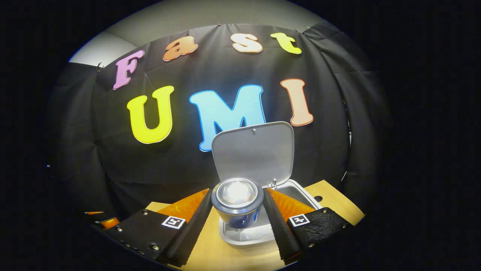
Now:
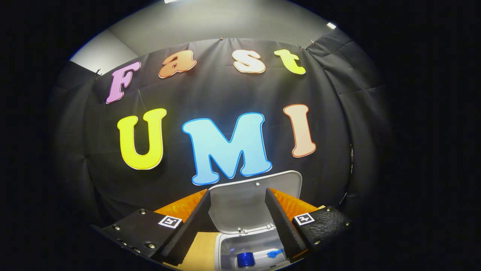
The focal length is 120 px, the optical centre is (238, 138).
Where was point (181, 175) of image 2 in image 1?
[189, 143]
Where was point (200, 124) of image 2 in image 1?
[205, 95]
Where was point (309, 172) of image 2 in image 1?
[308, 143]
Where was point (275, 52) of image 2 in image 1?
[271, 34]
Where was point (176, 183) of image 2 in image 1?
[185, 152]
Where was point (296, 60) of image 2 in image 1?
[292, 42]
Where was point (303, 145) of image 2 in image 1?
[301, 115]
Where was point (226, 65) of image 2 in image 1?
[225, 47]
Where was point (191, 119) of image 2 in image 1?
[197, 92]
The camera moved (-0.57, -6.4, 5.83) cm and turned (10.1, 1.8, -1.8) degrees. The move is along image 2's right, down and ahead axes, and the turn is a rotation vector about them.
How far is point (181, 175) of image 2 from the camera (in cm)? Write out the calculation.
Match in image 1: (189, 143)
Lens distortion: too large to triangulate
Depth by eye ~ 42.4 cm
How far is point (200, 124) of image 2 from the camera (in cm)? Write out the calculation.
Match in image 1: (205, 95)
Lens distortion: too large to triangulate
Depth by eye ~ 45.2 cm
